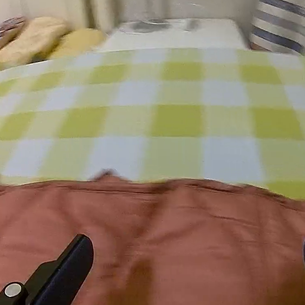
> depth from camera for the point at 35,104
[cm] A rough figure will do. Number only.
33
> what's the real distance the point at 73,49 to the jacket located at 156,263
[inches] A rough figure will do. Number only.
34
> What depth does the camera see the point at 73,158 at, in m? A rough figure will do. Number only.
0.24
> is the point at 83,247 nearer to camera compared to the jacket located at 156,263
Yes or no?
yes
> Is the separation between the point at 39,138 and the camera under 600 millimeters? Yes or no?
yes
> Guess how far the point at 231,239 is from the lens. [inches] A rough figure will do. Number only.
6
